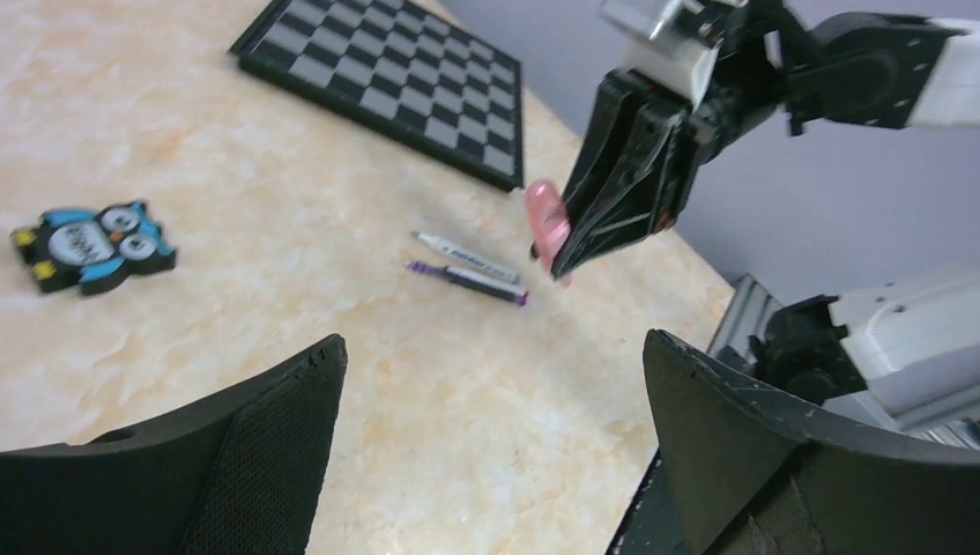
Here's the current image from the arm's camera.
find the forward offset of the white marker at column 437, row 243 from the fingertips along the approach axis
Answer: ~23.9 centimeters
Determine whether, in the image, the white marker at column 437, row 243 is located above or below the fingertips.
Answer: above
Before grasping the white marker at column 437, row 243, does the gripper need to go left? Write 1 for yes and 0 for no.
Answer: 1
